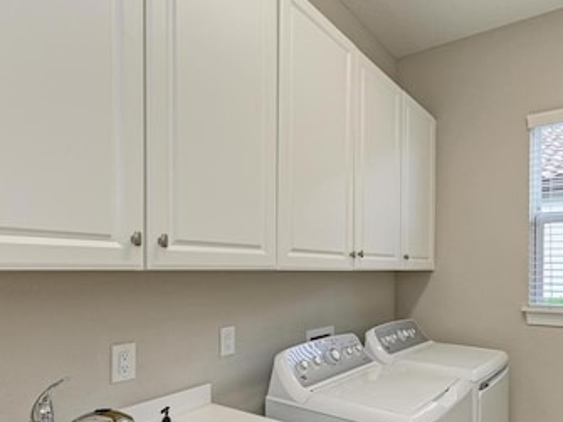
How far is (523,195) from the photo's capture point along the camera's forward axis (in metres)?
2.35

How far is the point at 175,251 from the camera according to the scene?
1.13m

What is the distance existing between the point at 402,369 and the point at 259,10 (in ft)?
5.24

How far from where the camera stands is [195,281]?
160 cm

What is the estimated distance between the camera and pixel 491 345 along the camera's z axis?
2340mm

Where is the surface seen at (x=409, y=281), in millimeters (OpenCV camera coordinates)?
(894, 494, 2800)

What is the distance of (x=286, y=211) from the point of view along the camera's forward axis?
4.86ft

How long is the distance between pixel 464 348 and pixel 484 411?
0.51m

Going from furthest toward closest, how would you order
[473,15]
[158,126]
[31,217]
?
[473,15]
[158,126]
[31,217]

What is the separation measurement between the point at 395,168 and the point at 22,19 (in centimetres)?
168

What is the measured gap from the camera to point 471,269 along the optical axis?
8.18 ft

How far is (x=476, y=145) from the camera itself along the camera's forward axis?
2583 mm

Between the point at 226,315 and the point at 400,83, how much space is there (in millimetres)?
2150

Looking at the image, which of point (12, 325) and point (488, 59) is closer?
point (12, 325)

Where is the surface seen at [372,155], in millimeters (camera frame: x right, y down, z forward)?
(440, -249, 1998)

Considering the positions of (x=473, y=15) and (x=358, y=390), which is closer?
(x=358, y=390)

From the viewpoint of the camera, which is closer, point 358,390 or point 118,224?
point 118,224

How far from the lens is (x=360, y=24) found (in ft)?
8.90

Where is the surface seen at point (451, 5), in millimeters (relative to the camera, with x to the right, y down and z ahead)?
(974, -1136, 2434)

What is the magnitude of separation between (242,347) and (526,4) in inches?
93.6

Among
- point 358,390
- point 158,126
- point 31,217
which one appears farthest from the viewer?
point 358,390

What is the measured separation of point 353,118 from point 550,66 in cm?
139

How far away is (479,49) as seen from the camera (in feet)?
8.70
